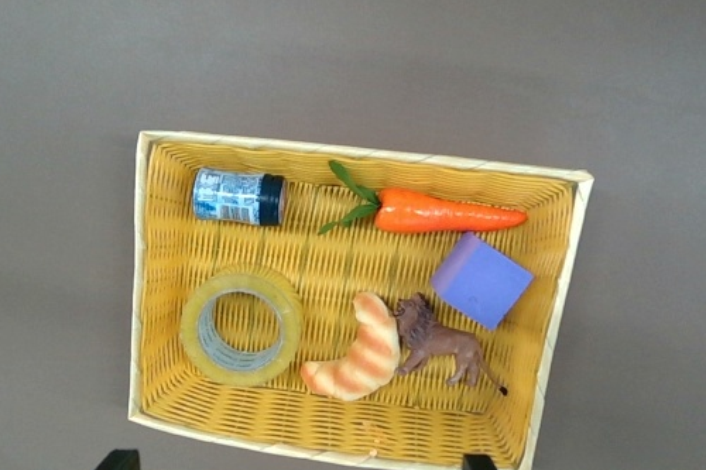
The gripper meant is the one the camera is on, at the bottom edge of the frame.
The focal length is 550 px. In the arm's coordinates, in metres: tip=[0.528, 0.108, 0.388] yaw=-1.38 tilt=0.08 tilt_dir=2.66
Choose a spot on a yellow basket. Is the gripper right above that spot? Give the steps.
Yellow basket: pixel (415, 426)
Spot straight below the gripper: (347, 257)
Offset right in the image: about 0.068 m
Offset up in the image: about -0.169 m
Image right, in the arm's axes = (cos(yaw), sin(yaw)) = (cos(-1.38), sin(-1.38)) = (0.190, -0.982)
Image up, in the arm's axes = (-sin(yaw), cos(yaw)) = (0.982, 0.190)
Move = offset right * image right + offset up * image up = 0.068 * (0.190, -0.982) + (-0.169) * (0.982, 0.190) = (-0.153, -0.099) m
Target = tip + move = (0.528, 0.108) + (-0.153, -0.099) = (0.375, 0.009) m
Distance to move = sqrt((-0.153)^2 + (-0.099)^2) = 0.182 m
Lined up (within 0.02 m)? 0.182 >= 0.02, so no
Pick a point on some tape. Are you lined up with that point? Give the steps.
Tape: pixel (228, 364)
Spot straight below the gripper: (347, 257)
Offset right in the image: about -0.114 m
Offset up in the image: about -0.097 m
Image right, in the arm's axes = (cos(yaw), sin(yaw)) = (cos(-1.38), sin(-1.38)) = (0.190, -0.982)
Image up, in the arm's axes = (-sin(yaw), cos(yaw)) = (0.982, 0.190)
Move = offset right * image right + offset up * image up = -0.114 * (0.190, -0.982) + (-0.097) * (0.982, 0.190) = (-0.117, 0.094) m
Target = tip + move = (0.528, 0.108) + (-0.117, 0.094) = (0.411, 0.202) m
Distance to move = sqrt((-0.117)^2 + 0.094^2) = 0.150 m
Lined up (within 0.02 m)? 0.150 >= 0.02, so no
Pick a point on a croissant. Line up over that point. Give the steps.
Croissant: pixel (349, 377)
Spot straight below the gripper: (347, 257)
Offset right in the image: about 0.002 m
Offset up in the image: about -0.112 m
Image right, in the arm's axes = (cos(yaw), sin(yaw)) = (cos(-1.38), sin(-1.38)) = (0.190, -0.982)
Image up, in the arm's axes = (-sin(yaw), cos(yaw)) = (0.982, 0.190)
Move = offset right * image right + offset up * image up = 0.002 * (0.190, -0.982) + (-0.112) * (0.982, 0.190) = (-0.110, -0.023) m
Target = tip + move = (0.528, 0.108) + (-0.110, -0.023) = (0.418, 0.085) m
Distance to move = sqrt((-0.110)^2 + (-0.023)^2) = 0.112 m
Lined up to begin with (within 0.02 m)? 0.112 >= 0.02, so no
